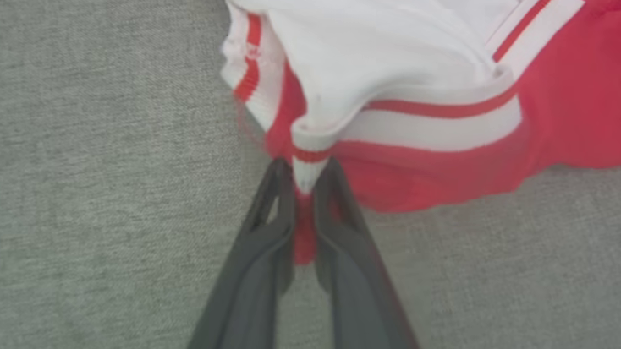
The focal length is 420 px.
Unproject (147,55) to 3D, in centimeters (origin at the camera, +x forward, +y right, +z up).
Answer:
(15.6, -6.2, 4.6)

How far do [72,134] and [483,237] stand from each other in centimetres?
15.4

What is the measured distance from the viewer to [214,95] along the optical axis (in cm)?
15.5

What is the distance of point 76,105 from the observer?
0.491 ft

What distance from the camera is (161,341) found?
14.0 cm

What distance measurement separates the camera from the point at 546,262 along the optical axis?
158mm

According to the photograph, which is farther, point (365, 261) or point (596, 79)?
point (596, 79)

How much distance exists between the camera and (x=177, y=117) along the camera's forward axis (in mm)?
152

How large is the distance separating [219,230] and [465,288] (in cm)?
9.1

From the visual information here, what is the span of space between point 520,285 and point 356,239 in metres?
0.110

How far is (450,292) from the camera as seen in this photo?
15.3cm

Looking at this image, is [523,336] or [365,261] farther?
[523,336]

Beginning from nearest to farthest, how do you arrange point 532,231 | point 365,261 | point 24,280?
point 365,261 → point 24,280 → point 532,231

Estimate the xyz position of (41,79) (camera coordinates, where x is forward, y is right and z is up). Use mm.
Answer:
(151, -99, 35)

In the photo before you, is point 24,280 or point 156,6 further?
point 156,6

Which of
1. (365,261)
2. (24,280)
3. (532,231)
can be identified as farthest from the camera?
(532,231)

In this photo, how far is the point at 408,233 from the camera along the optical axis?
15.4cm

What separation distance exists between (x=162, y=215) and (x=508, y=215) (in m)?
0.127

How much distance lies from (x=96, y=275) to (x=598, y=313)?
0.602ft

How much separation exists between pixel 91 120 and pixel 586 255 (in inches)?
7.62

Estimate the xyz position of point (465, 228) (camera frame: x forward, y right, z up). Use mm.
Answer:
(156, 58, -20)

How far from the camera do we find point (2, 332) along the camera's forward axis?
0.444 ft

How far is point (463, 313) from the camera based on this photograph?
0.500ft
